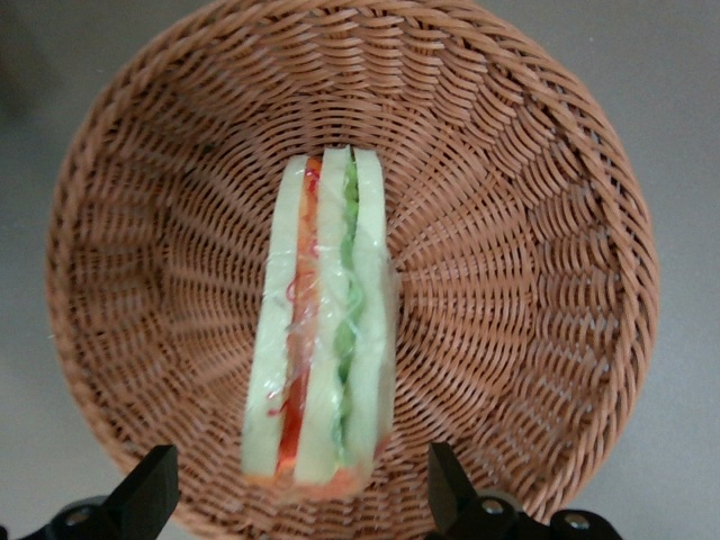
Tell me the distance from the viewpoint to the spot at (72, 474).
0.305 m.
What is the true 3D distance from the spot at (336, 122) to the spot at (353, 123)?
0.009 m.
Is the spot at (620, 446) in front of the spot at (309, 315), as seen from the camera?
No.
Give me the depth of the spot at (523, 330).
0.236 m.
